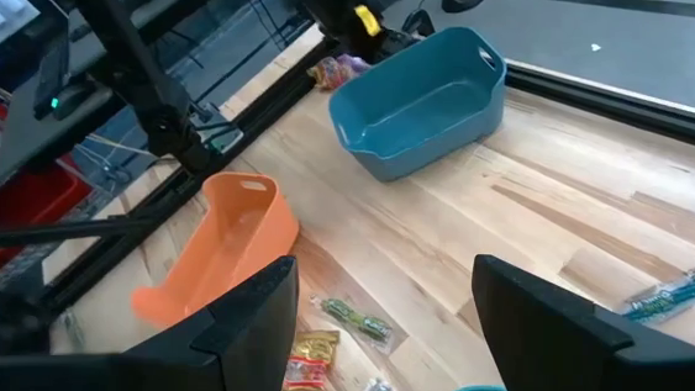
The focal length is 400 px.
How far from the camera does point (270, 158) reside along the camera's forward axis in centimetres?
65.9

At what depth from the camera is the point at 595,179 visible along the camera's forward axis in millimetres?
400

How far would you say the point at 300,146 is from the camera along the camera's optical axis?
64.5 centimetres

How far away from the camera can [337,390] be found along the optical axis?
38.8cm

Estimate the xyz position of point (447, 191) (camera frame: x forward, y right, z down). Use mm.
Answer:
(471, 117, -4)

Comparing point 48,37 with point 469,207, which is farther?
point 48,37

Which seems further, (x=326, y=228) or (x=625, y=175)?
(x=326, y=228)

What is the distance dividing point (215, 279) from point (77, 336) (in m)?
0.261

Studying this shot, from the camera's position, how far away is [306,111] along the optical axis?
694mm

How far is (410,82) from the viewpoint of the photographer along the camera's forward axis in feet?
1.814

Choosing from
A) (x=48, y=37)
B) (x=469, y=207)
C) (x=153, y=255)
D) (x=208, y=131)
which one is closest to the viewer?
(x=469, y=207)

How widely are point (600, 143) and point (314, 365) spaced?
1.241ft

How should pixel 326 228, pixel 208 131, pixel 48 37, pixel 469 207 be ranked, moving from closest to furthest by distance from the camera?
pixel 469 207 → pixel 326 228 → pixel 208 131 → pixel 48 37

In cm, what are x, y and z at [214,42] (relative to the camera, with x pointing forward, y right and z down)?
(343.0, -113.0, -129.6)

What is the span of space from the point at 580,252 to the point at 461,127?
0.593ft

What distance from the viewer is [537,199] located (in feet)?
1.361

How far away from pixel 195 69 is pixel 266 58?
78.6cm

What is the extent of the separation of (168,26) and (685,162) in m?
1.089

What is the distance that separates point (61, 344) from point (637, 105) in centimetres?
83.6

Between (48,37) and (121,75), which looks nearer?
(121,75)

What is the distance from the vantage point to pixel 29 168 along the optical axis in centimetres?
104.2

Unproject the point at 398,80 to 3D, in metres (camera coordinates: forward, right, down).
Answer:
(0.549, 0.069, -0.156)

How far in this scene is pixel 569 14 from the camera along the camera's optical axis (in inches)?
70.48
